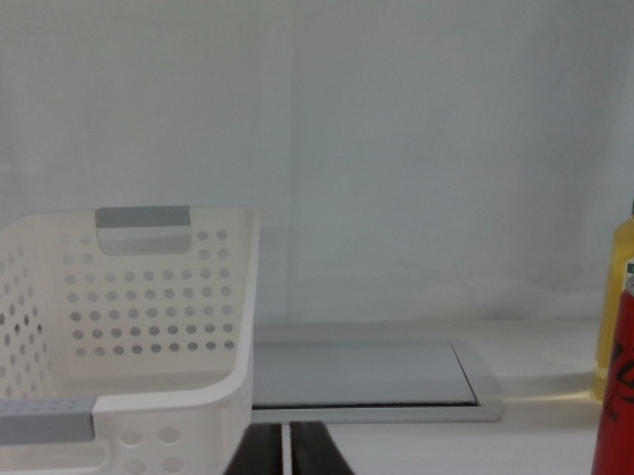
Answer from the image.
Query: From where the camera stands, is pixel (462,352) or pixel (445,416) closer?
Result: pixel (445,416)
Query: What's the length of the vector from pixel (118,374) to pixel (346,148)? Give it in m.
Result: 0.273 metres
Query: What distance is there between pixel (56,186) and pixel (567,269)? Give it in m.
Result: 0.496 metres
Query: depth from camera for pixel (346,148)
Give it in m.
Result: 0.541 metres
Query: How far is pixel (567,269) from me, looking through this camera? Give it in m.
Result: 0.593 metres
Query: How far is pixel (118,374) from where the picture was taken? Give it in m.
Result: 0.480 metres
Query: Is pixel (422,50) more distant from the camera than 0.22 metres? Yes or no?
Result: yes
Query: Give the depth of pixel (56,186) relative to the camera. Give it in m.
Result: 0.554 metres
